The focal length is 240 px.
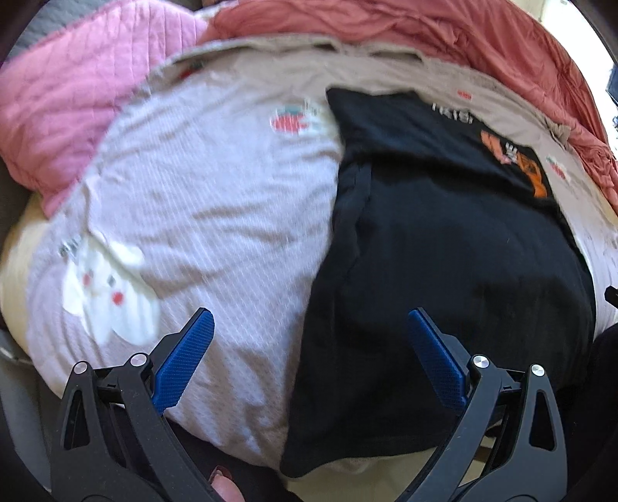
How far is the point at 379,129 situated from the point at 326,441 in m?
0.27

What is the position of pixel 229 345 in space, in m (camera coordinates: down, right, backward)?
(0.061, -0.049, -0.133)

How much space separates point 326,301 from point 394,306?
42 mm

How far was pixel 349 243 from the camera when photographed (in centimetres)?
14.9

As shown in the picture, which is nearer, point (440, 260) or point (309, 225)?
point (440, 260)

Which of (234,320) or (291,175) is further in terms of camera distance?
(291,175)

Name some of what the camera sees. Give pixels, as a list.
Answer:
- pink quilted cover [77,100]

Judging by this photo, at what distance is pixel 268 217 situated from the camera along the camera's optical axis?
0.18 m

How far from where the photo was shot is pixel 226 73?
33.0 centimetres

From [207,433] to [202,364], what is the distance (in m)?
0.05

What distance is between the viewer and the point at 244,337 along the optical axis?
13.7 centimetres

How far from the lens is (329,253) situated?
5.61 inches

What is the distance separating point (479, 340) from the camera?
0.429 feet

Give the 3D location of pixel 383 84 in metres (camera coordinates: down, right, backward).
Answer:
(-0.278, 0.128, -0.325)

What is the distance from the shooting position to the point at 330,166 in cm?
22.3

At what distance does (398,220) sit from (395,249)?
27 millimetres

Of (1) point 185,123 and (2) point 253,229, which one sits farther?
(1) point 185,123

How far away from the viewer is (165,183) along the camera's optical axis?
0.21 metres
